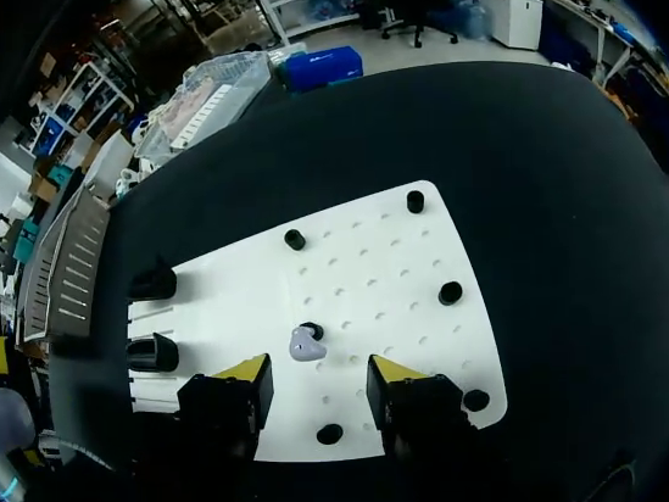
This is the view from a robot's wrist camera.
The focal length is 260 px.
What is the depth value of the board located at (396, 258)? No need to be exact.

approx. 15 cm

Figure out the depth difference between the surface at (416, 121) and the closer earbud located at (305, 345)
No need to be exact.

approx. 9 cm

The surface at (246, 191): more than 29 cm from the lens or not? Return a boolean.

false

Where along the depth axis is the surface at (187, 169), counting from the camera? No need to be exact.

approx. 27 cm

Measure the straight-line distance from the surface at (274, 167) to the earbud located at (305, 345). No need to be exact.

approx. 17 cm

